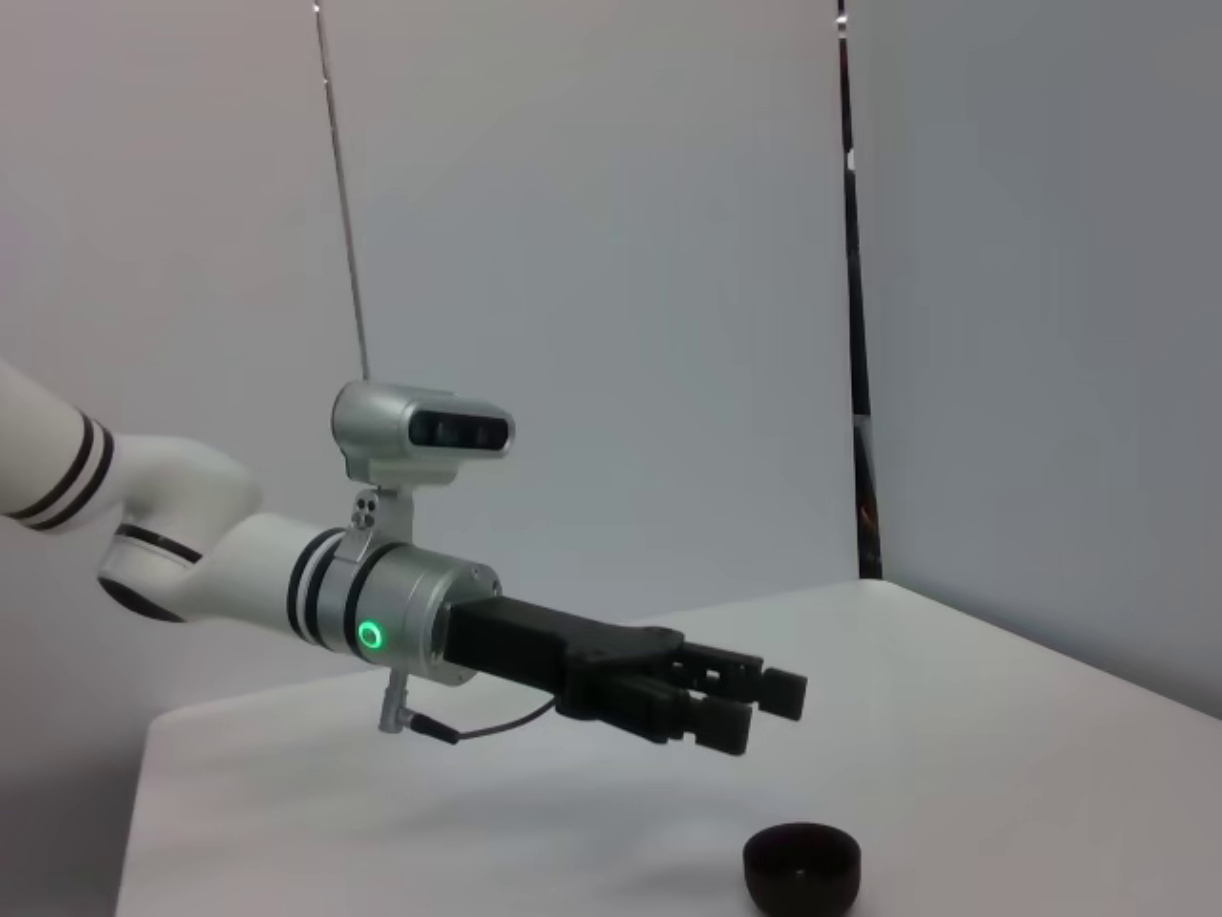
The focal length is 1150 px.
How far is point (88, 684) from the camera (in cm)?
80.7
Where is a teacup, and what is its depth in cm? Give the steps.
Location: (802, 866)
Opposite edges: (745, 870), (860, 870)
Size in pixels = 860 - 745 = 115 px
True size ≈ 4.8 cm
Depth = focal length · true size / size in pixels = 1150 · 4.8 / 115 = 48.0 cm
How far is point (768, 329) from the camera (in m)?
0.945
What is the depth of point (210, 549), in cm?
59.0
